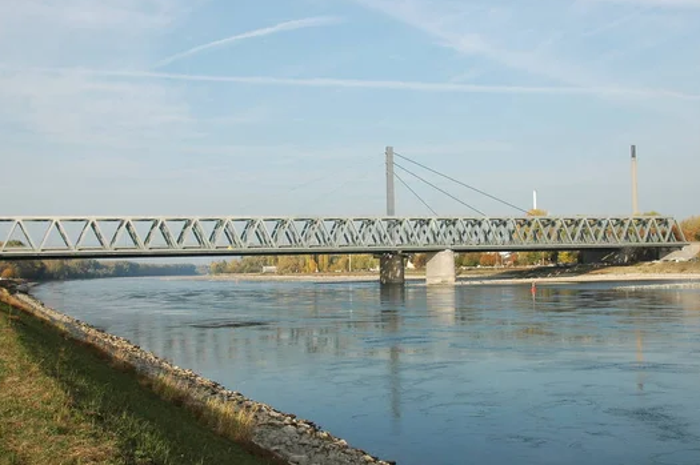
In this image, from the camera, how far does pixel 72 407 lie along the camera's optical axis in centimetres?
1152

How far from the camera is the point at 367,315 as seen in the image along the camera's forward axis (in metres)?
60.4

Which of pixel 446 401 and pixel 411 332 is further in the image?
pixel 411 332

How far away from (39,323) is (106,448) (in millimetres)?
27988

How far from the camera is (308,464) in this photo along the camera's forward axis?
1499 centimetres

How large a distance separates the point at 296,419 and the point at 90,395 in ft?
24.2

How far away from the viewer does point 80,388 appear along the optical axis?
545 inches

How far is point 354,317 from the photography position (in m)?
58.0

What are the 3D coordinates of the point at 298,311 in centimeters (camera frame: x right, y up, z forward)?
(-473, -719, 6875)

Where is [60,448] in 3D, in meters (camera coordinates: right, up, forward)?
(-3.50, -2.62, 9.18)

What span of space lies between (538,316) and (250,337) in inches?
851

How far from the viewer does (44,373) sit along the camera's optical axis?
14388mm

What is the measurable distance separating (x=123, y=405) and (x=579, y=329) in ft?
113

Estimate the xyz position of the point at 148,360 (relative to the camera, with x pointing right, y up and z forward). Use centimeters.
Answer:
(-805, -513, 3030)

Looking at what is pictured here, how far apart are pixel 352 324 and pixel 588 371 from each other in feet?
83.9

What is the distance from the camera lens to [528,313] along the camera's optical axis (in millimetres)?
56939

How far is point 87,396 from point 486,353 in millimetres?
23424

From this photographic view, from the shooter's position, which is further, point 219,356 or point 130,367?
point 219,356

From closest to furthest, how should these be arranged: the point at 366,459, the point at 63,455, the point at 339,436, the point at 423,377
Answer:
the point at 63,455 → the point at 366,459 → the point at 339,436 → the point at 423,377

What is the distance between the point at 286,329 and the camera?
48985mm

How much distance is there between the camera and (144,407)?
1469cm

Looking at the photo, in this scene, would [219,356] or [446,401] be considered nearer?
[446,401]

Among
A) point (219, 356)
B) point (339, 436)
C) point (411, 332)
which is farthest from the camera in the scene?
point (411, 332)
